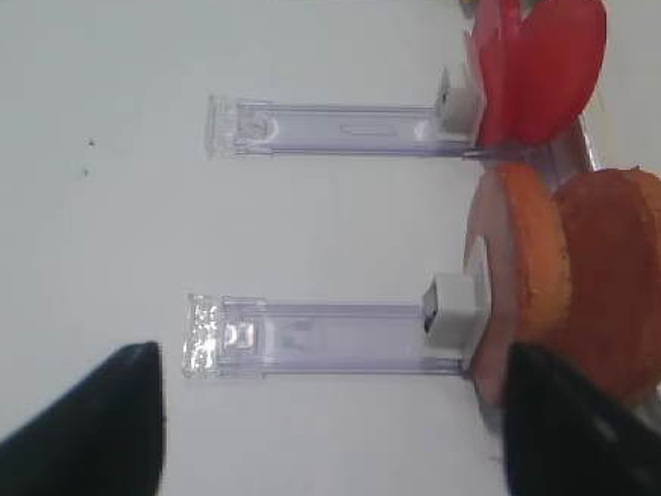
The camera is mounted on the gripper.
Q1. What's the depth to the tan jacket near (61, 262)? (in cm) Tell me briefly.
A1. I don't see a tan jacket.

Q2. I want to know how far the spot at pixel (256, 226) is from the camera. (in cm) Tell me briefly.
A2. The spot at pixel (256, 226) lies at roughly 37.8 centimetres from the camera.

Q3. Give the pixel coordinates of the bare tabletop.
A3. (23, 143)

